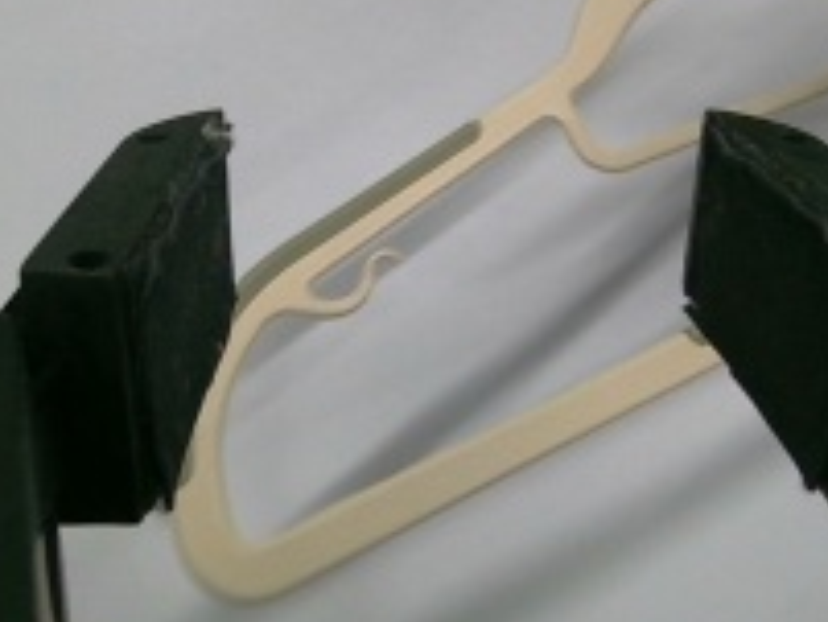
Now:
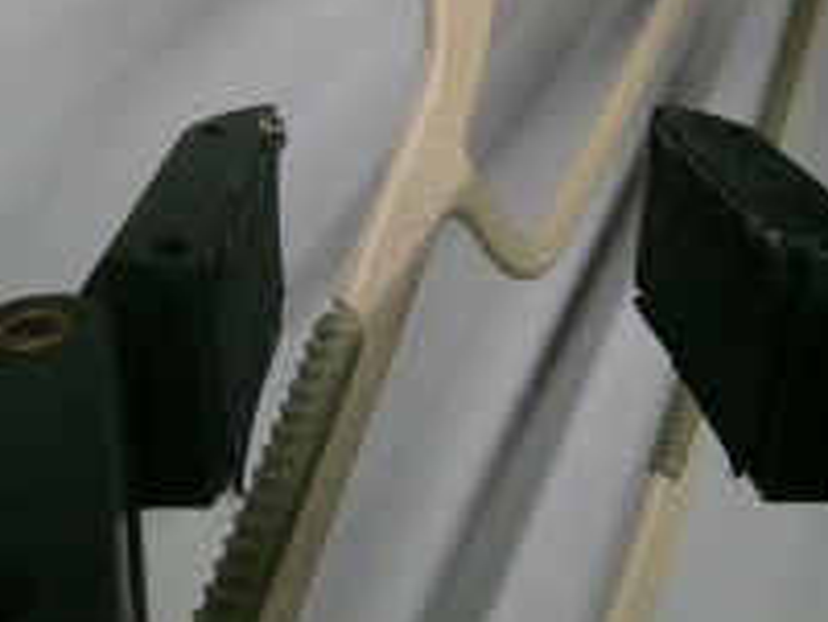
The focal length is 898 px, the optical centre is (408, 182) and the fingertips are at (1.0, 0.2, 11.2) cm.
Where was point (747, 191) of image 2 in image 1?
[819, 200]
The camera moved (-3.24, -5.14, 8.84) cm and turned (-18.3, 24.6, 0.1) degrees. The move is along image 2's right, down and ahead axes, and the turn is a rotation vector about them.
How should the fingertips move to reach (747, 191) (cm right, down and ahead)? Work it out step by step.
In image 1: (819, 200)
Lens distortion: small
With the camera's turn undone = (819, 200) rotated by (18.3, -24.6, -0.1) degrees = (413, -88)
Parallax in x = 413 - 747 = -334 px
Pixels from centre = 413 - 408 = 5 px
Depth = (focal length × move right - pixels from centre × move ahead) / parallax = (898 × (-3.24) - 5 × 8.84) / (-334) = (-2909.52 - 44.2) / (-334) = -2953.72 / (-334) = 8.8 cm
Right of the camera = (x - centre x) × depth / focal length = (747 - 408) × 8.8 / 898 = 3.3 cm
Down from the camera = (y - centre y) × depth / focal length = (191 - 182) × 8.8 / 898 = 0.1 cm
Offset = (right, down, depth) - fingertips = (3.3, 0.1, 8.8) - (1.0, 0.2, 11.2) = (2.3, -0.1, -2.4) cm
Is that point where the fingertips would close? maybe
